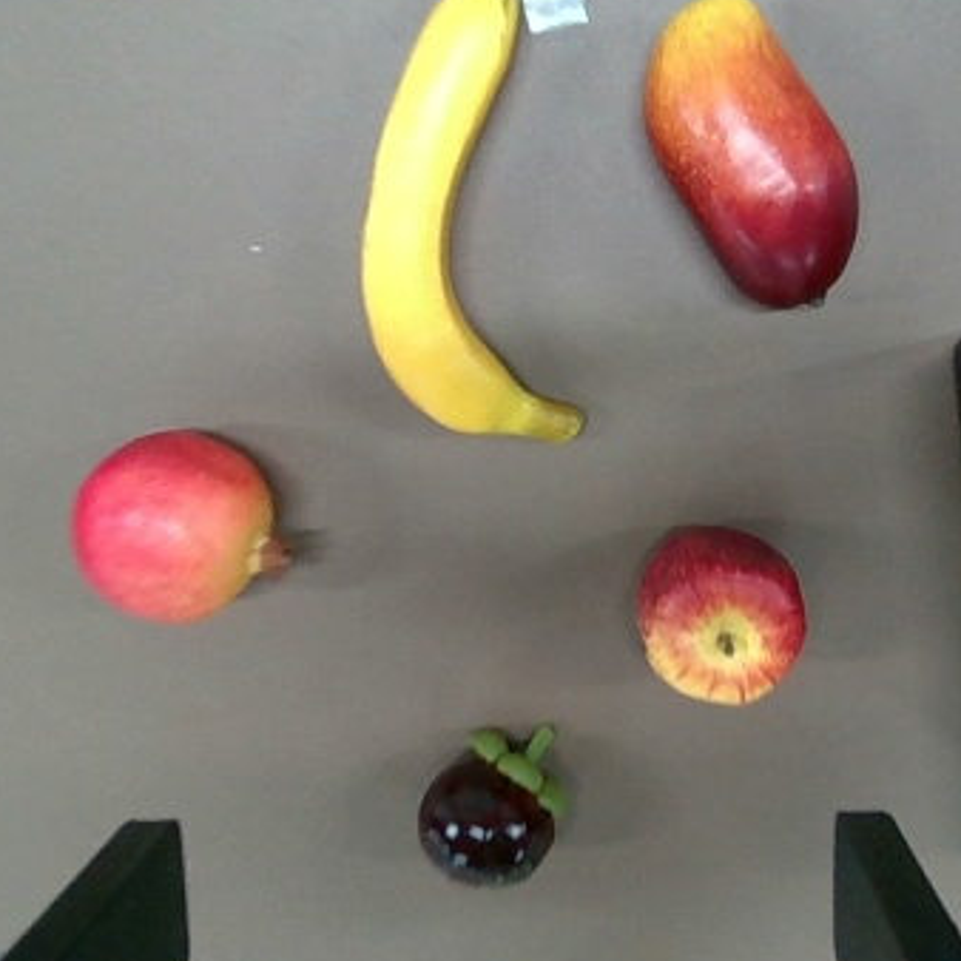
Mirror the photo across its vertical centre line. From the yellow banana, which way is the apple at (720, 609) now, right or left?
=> left
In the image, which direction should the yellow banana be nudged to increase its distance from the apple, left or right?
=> left
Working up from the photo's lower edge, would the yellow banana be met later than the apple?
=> yes
